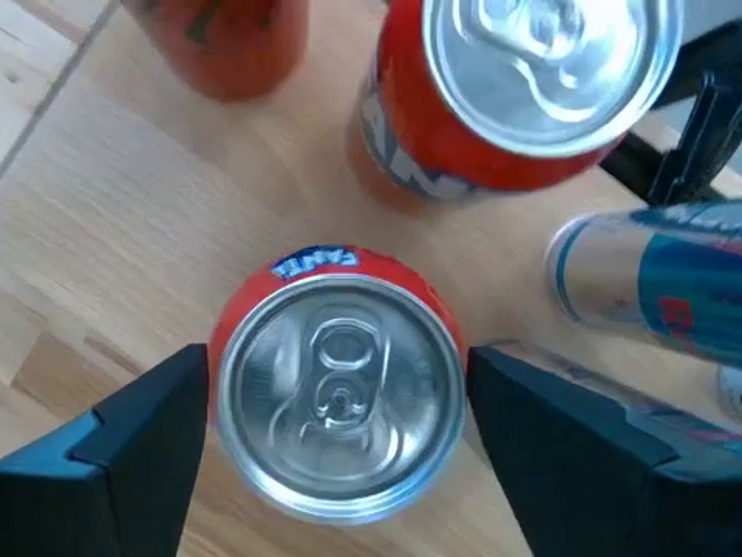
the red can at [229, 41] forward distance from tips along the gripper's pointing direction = 2.9 inches
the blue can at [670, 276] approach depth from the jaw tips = 1.9 inches
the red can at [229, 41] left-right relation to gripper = left
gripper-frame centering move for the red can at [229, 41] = 1.3 inches left / 2.8 inches up
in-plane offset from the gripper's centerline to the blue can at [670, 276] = 4.0 inches right / 0.1 inches up
